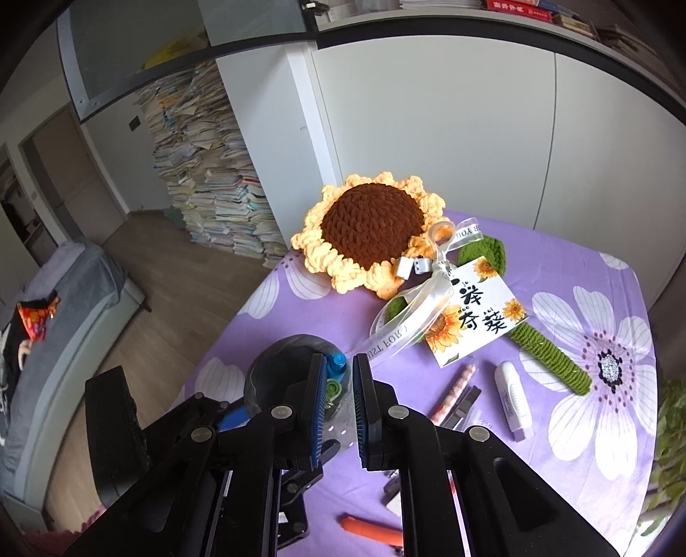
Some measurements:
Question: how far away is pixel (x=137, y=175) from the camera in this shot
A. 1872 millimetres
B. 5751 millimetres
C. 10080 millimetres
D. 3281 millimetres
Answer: A.

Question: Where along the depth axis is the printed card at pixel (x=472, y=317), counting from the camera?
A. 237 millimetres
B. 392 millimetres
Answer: A.

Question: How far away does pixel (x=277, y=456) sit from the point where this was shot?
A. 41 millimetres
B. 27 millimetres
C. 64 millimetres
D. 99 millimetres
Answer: C.

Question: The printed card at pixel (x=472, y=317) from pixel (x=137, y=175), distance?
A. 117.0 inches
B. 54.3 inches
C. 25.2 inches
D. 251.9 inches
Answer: A.

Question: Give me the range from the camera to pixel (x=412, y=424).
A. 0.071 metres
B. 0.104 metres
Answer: A.

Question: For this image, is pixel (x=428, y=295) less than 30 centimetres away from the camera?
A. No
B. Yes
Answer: B.

